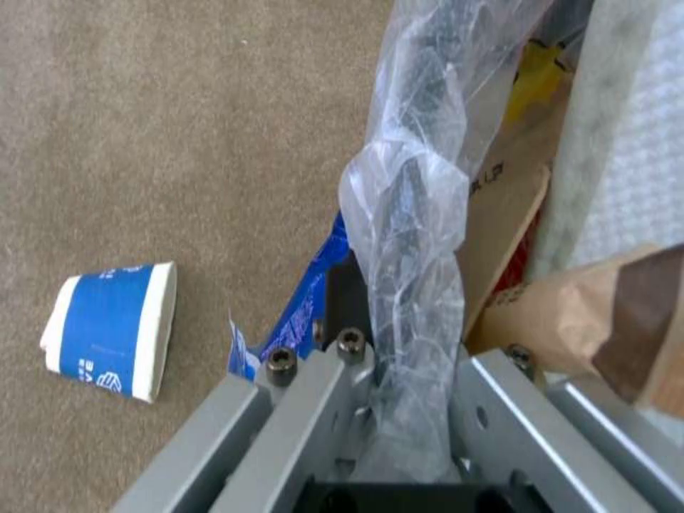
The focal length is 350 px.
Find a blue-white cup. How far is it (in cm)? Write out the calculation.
Pixel: (107, 330)
Opposite edges: (53, 310), (169, 334)
Size in the image = sqrt((169 - 53)^2 + (334 - 310)^2) = 118 px
Physical size: about 11.9 cm
Distance = focal length * physical size / size in the image = 350 * 11.9 / 118 = 35.3 cm
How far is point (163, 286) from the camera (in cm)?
36.9
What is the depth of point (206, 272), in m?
0.401
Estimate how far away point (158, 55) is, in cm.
47.5
